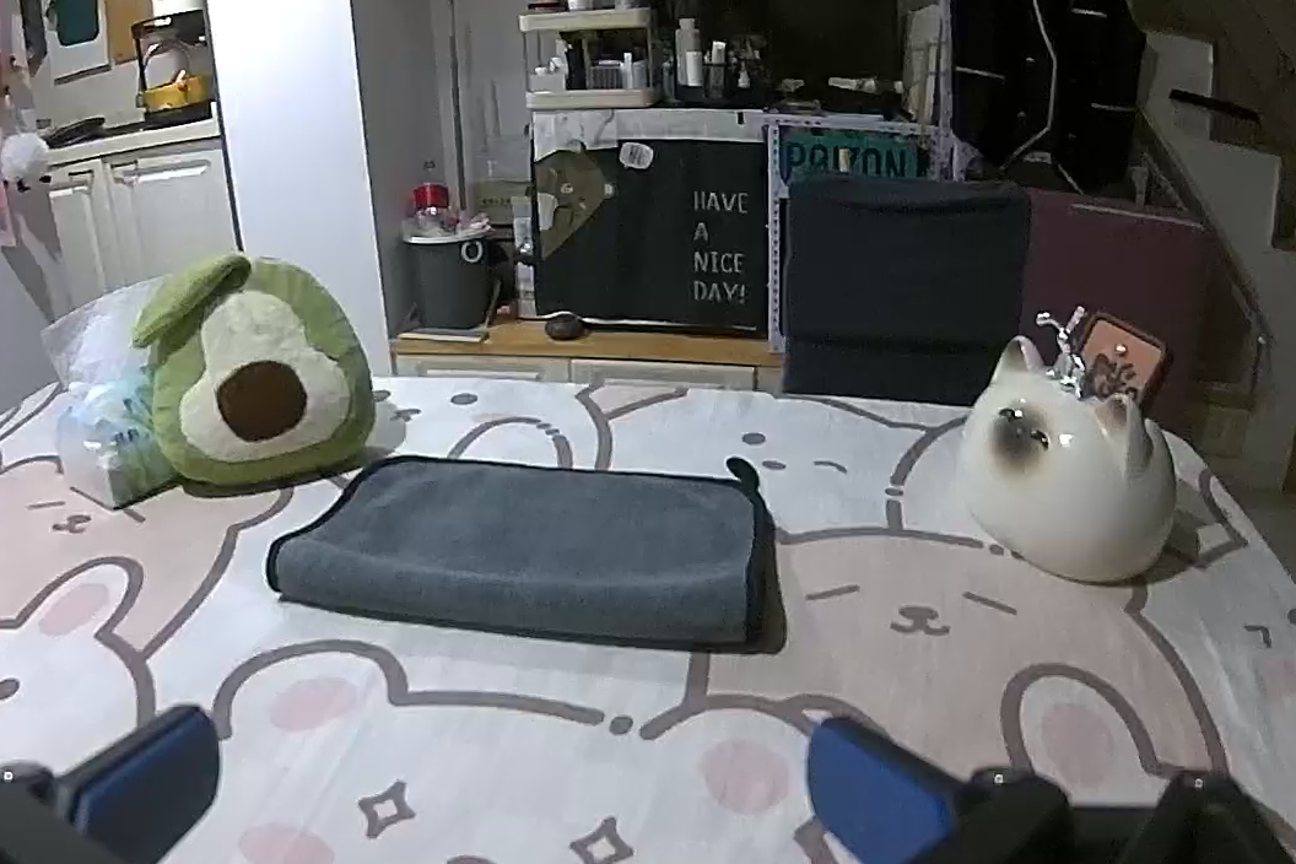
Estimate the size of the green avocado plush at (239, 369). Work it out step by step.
Physical size ≈ 16.9 cm
Edge pixels: (154, 388), (359, 343)
Size in the image = √((359 - 154)² + (388 - 343)²) = 210 px
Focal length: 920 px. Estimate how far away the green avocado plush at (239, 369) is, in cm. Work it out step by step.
Distance from the camera = focal length × physical size / size in the image = 920 × 16.9 / 210 = 74.0 cm
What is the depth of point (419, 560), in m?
0.575
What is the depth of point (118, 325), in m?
0.697
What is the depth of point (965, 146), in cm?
180.2
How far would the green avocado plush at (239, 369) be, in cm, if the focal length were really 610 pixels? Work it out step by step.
Distance from the camera = focal length × physical size / size in the image = 610 × 16.9 / 210 = 49.1 cm
